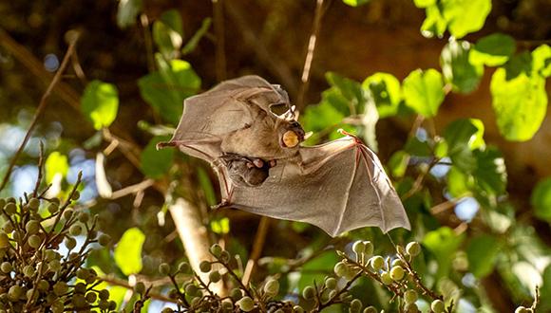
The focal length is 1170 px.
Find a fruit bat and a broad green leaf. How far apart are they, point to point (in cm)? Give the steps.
Fruit bat: pixel (284, 161), depth ~ 160.3 cm
Broad green leaf: pixel (519, 104), depth ~ 183.0 cm
Difference across the image ~ 37.9 cm
Depth difference = 183.0 - 160.3 = 22.7 cm
Distance = sqrt(difference across the image**2 + depth difference**2) = sqrt(37.9**2 + 22.7**2) = 44.2 cm
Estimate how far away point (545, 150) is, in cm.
265.1
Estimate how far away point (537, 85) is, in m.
1.810
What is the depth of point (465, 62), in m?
1.859
